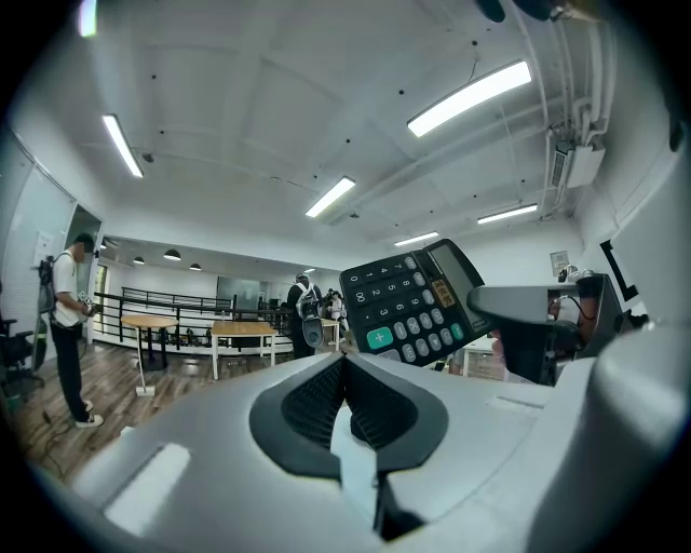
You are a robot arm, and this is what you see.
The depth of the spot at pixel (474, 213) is 329 cm.
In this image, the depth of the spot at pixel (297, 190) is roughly 323 cm.
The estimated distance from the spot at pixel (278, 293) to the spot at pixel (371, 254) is 488 cm.
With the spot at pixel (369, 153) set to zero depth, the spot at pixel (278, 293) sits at 520 cm.
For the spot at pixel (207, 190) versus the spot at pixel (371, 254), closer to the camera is the spot at pixel (207, 190).
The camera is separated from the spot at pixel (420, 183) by 278 cm.
